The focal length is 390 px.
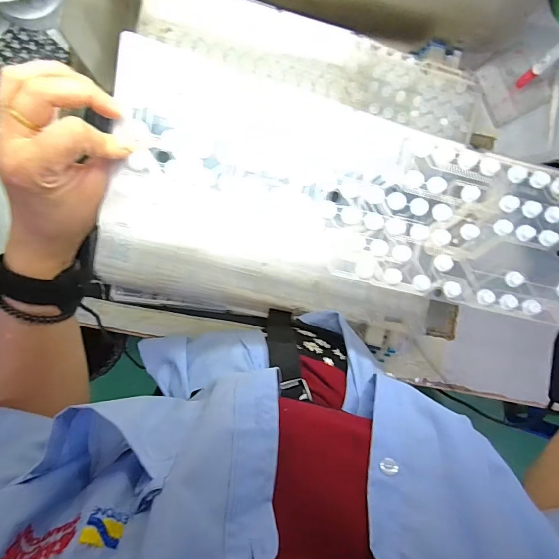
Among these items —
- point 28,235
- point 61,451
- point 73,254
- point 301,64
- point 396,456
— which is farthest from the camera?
point 301,64

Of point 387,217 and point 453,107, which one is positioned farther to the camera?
point 453,107

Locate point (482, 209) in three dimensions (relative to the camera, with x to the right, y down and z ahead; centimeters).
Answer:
(16.1, -5.3, 31.4)

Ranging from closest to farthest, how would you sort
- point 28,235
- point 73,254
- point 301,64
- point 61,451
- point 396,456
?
point 61,451, point 396,456, point 28,235, point 73,254, point 301,64

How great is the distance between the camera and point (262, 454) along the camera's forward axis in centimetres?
22.0

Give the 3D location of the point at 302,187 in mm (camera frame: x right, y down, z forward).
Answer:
(18, -67, 300)

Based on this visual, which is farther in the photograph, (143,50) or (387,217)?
(387,217)

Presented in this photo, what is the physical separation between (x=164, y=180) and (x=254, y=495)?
218 mm

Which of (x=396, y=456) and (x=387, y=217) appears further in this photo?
(x=387, y=217)

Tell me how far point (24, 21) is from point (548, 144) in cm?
73.8

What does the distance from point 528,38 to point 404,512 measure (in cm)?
66.0

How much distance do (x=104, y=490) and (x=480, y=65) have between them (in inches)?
26.59

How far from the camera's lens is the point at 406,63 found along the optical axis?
1.718 ft

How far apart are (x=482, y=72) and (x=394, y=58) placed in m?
0.158

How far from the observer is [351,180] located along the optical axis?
304 millimetres

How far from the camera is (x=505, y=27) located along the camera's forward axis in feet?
1.665

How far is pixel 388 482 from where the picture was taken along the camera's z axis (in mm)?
229

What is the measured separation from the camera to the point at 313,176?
30.1cm

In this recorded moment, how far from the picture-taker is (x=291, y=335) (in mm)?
447

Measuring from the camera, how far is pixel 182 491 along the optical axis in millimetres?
186

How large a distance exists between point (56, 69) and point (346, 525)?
12.50 inches

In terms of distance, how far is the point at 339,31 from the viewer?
1.713 ft

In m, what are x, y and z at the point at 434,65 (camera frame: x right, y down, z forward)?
(0.201, -0.273, 0.530)
